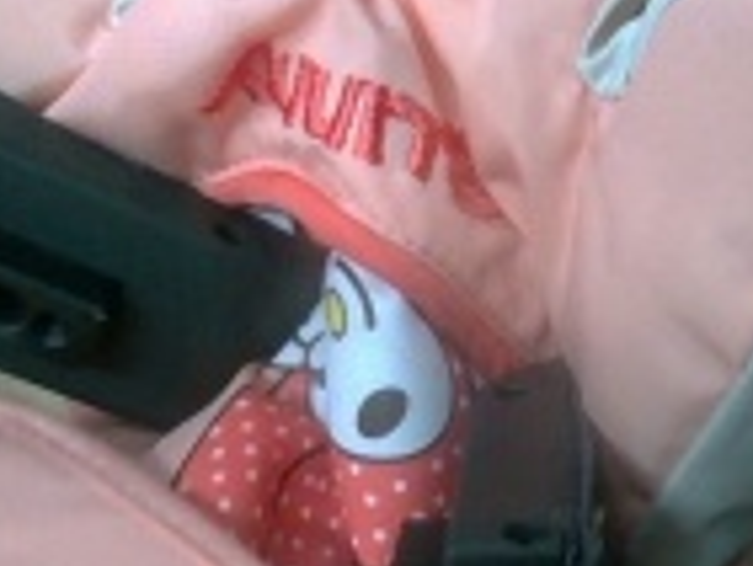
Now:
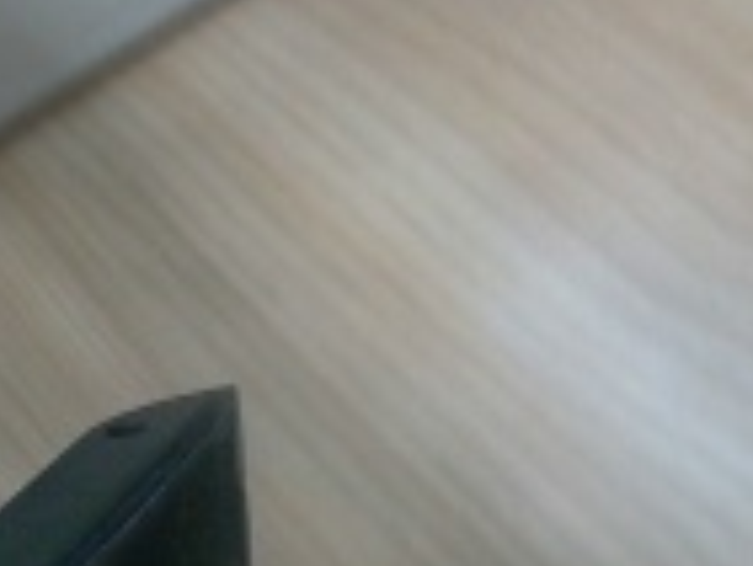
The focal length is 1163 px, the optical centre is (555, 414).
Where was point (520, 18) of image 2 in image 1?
out of view
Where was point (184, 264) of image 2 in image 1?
out of view
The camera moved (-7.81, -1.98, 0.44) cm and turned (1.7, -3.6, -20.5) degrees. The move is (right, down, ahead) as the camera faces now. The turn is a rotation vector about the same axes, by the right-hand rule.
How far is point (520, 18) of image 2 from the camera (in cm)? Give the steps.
Same point in image 1: out of view, so can't triangulate
Depth by eye ≈ 23.0 cm
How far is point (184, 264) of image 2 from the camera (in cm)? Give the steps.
Same point in image 1: out of view, so can't triangulate
Depth by eye ≈ 20.6 cm
